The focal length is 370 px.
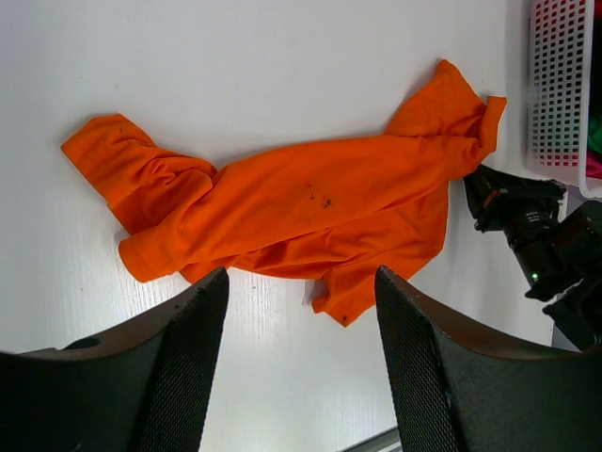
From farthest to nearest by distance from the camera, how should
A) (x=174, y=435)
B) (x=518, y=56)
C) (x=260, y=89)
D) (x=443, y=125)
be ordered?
(x=518, y=56)
(x=443, y=125)
(x=260, y=89)
(x=174, y=435)

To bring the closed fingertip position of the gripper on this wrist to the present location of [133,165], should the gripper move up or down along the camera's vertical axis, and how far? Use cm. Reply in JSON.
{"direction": "up", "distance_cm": 7.0}

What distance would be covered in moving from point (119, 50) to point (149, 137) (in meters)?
0.08

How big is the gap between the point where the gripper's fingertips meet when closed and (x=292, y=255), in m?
0.26

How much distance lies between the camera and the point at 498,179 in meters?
0.49

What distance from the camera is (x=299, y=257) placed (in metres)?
0.41

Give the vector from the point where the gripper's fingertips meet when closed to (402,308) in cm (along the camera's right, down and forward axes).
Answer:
(3.1, 0.6, -4.2)

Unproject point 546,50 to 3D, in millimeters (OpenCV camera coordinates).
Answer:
(379, -276, 567)

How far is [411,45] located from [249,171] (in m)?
0.29

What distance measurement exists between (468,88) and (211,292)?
1.723ft

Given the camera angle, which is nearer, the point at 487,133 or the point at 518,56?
the point at 487,133

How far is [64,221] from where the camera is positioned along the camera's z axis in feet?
1.05

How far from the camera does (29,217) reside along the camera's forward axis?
1.009 feet

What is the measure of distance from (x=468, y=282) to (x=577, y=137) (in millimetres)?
272

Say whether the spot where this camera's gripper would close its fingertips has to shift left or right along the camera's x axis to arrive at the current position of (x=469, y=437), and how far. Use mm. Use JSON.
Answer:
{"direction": "right", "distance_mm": 33}

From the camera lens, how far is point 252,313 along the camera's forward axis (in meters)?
0.42

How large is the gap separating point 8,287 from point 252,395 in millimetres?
275

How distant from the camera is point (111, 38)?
319mm

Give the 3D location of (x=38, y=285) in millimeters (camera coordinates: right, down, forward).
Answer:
(-233, 51, 317)

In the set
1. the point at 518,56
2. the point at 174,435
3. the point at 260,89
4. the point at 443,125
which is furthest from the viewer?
the point at 518,56

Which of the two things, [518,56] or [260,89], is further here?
[518,56]

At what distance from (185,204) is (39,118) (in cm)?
13.7

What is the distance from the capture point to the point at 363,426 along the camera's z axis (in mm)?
540

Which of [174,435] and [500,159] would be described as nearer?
[174,435]

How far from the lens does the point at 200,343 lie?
0.360 feet

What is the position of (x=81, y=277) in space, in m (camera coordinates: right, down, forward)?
(-0.204, 0.046, 0.333)

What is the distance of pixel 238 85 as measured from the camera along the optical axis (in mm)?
378
